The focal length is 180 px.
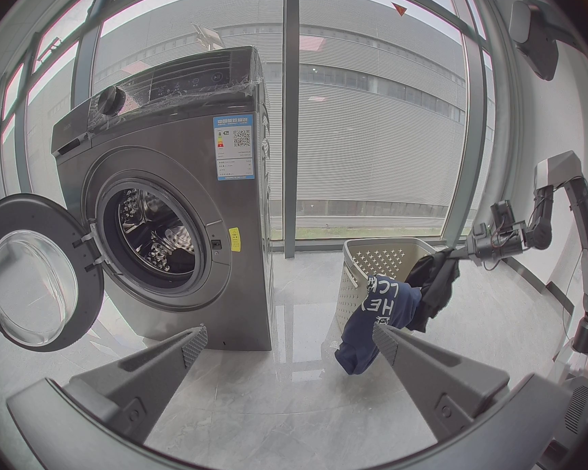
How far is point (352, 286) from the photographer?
54.7cm

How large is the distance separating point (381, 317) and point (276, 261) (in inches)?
31.46

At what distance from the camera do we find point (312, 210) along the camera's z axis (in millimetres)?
1210

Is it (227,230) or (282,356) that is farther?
(282,356)

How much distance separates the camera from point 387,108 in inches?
36.77

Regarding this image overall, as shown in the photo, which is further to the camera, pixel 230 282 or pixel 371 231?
pixel 371 231

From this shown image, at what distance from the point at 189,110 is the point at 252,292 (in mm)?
410

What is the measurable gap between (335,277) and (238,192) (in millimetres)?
827

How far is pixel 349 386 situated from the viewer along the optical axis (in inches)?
18.18

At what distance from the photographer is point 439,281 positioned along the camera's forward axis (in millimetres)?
394

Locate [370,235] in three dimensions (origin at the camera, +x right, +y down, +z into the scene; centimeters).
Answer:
(60.8, 0.5, 135.8)

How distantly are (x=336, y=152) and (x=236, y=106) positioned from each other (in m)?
0.936

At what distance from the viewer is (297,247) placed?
121.7cm

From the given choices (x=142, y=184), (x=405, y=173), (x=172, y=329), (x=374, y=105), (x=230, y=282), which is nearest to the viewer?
(x=142, y=184)

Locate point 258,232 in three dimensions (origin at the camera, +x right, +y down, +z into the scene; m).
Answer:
(-0.071, -0.005, 0.350)

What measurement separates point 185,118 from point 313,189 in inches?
37.89

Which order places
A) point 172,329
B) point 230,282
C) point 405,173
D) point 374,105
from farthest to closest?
point 405,173 > point 374,105 > point 172,329 > point 230,282

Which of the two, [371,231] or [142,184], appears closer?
[142,184]

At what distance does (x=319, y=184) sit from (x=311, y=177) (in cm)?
6.8

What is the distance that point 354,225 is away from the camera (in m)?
1.301

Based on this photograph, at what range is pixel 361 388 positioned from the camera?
451 mm

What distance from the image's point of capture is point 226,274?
39.7 cm

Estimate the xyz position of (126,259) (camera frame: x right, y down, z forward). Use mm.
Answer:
(-499, 72, 394)
